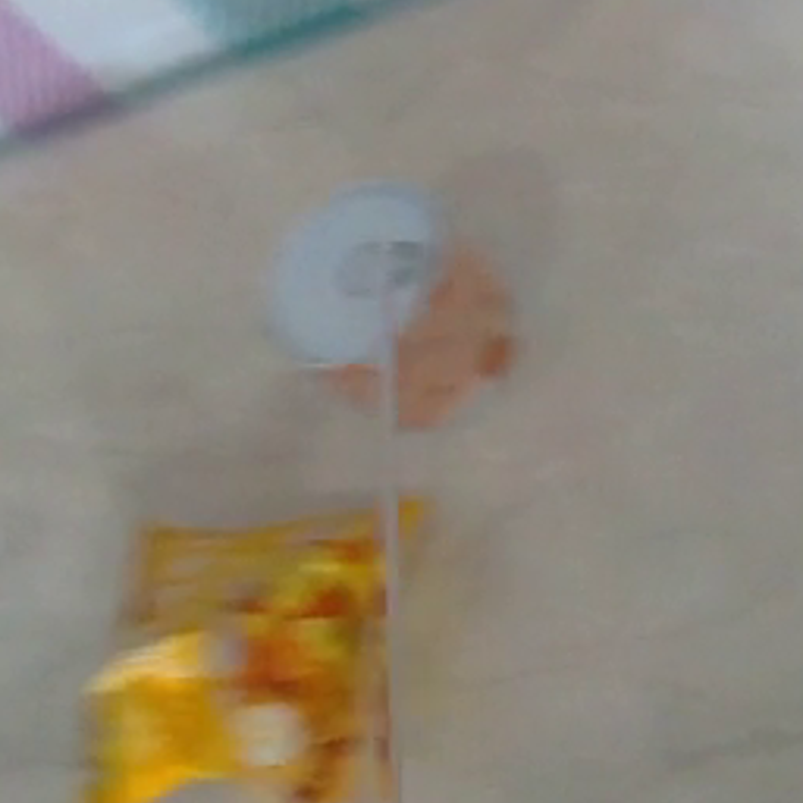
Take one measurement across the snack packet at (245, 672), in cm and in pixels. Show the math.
Real span ≈ 9.9 cm
Endpoints: (101, 672), (381, 672)
Span in pixels = 381 - 101 = 280 px
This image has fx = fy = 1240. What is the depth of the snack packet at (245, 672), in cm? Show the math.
Distance = focal length · real span / span in pixels = 1240 · 9.9 / 280 = 43.8 cm
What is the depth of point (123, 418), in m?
0.58
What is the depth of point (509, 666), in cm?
42.2
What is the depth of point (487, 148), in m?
0.51
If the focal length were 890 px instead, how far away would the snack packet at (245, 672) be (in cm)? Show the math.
Distance = focal length · real span / span in pixels = 890 · 9.9 / 280 = 31.5 cm
